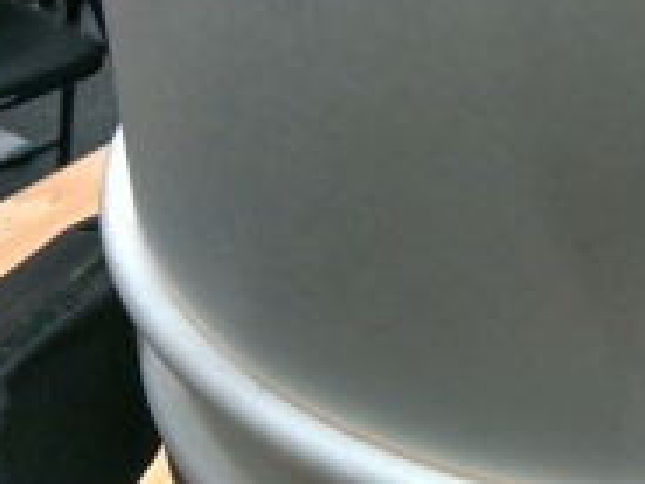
### What depth would a depth sensor at the camera report for the top cup near (608, 103)?
It's roughly 1.3 inches from the lens.

### What depth would a depth sensor at the camera report for the spot at pixel (96, 57)?
It's roughly 46.4 inches from the lens.

### What depth would a depth sensor at the camera report for the spot at pixel (61, 50)?
It's roughly 46.2 inches from the lens.

### What depth would a depth sensor at the camera report for the spot at pixel (8, 85)?
It's roughly 43.6 inches from the lens.

### What depth would a depth sensor at the camera report for the spot at pixel (85, 359)?
It's roughly 3.1 inches from the lens.

### What depth would a depth sensor at the camera report for the spot at pixel (520, 29)?
It's roughly 1.3 inches from the lens.

### please estimate depth for the spot at pixel (15, 208)
It's about 20.7 inches away.

